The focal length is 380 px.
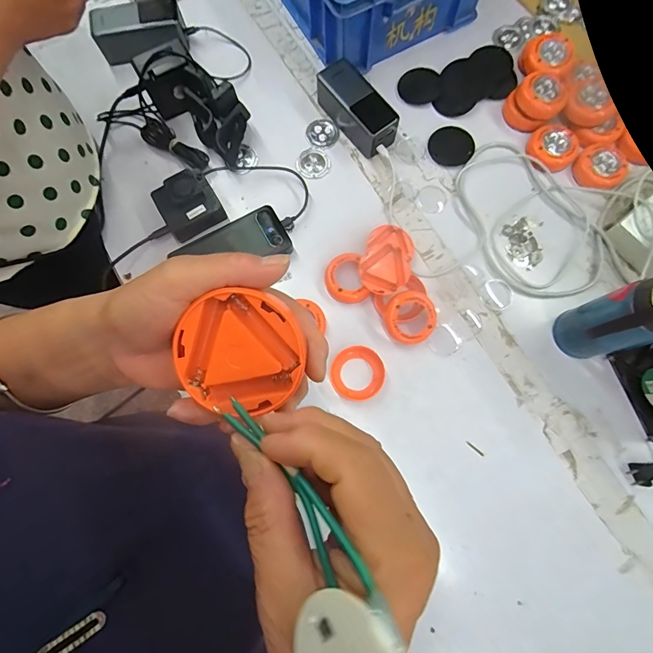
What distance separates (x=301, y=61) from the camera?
1.995ft

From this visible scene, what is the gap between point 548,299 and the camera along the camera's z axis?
51.0cm

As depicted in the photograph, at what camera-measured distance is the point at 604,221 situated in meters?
0.53

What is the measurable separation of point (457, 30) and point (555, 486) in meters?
0.69

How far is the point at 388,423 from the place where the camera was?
473mm

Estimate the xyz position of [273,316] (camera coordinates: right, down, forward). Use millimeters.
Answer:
(-26, -5, 190)

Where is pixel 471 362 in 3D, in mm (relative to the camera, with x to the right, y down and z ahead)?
(187, 46, 492)

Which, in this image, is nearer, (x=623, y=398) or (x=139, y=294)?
(x=139, y=294)

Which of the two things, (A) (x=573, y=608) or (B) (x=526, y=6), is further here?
(B) (x=526, y=6)

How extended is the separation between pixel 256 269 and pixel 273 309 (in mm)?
22

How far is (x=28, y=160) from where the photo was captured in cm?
42.9

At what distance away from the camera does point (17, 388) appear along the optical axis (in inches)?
9.11

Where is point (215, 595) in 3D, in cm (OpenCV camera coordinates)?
(-6.1, 14.7, 20.9)

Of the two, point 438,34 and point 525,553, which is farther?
point 438,34

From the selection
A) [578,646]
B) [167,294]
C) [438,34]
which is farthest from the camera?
[438,34]

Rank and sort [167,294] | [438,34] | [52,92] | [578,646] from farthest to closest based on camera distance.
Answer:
1. [438,34]
2. [52,92]
3. [578,646]
4. [167,294]

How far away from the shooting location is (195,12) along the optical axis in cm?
61.8

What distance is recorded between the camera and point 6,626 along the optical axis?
0.515 ft

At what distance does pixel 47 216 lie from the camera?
0.46m

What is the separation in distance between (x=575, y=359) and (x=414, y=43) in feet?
1.76

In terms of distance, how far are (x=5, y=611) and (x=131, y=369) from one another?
0.369ft

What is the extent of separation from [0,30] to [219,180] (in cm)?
26.6

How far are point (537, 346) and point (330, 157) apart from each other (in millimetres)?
393
